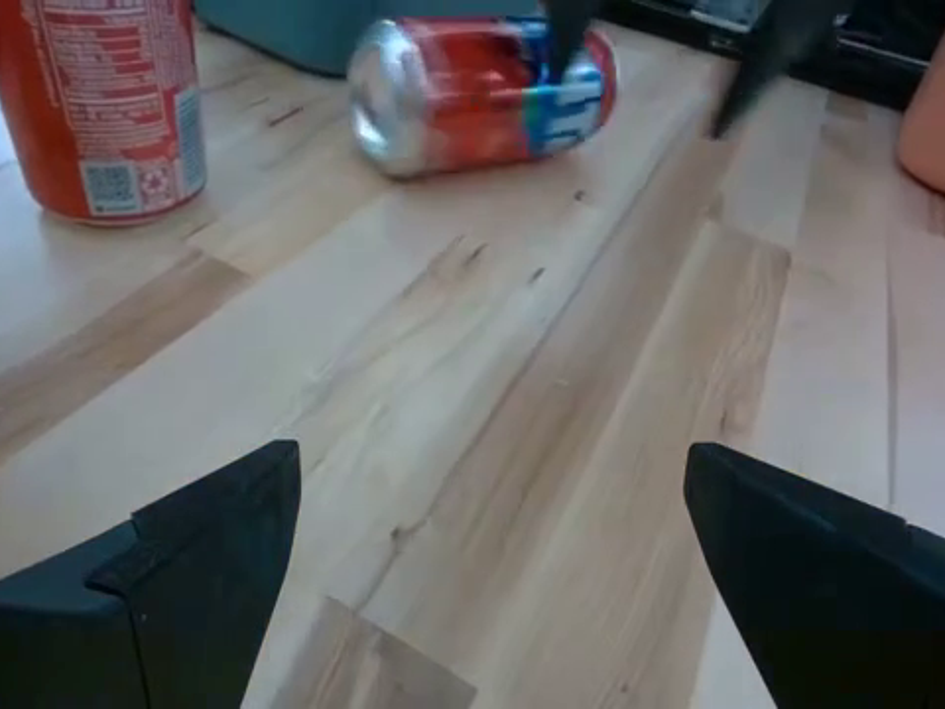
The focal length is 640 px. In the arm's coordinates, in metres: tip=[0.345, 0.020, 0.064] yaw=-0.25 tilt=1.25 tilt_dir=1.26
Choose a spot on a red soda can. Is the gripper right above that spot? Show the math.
Red soda can: at (87, 58)
Where the gripper would land: (432, 644)
Offset right in the picture: about -0.121 m
Offset up in the picture: about 0.136 m
Picture right, in the arm's axes = (cos(yaw), sin(yaw)) = (cos(-0.25), sin(-0.25)) = (0.969, -0.247)
Picture up, in the arm's axes = (-sin(yaw), cos(yaw)) = (0.247, 0.969)
Move = offset right * picture right + offset up * picture up = -0.121 * (0.969, -0.247) + 0.136 * (0.247, 0.969) = (-0.084, 0.162) m
Target = tip + move = (0.345, 0.020) + (-0.084, 0.162) = (0.261, 0.182) m
Length of the move = sqrt((-0.084)^2 + 0.162^2) = 0.182 m
Lined up (within 0.02 m)? 0.182 >= 0.02, so no
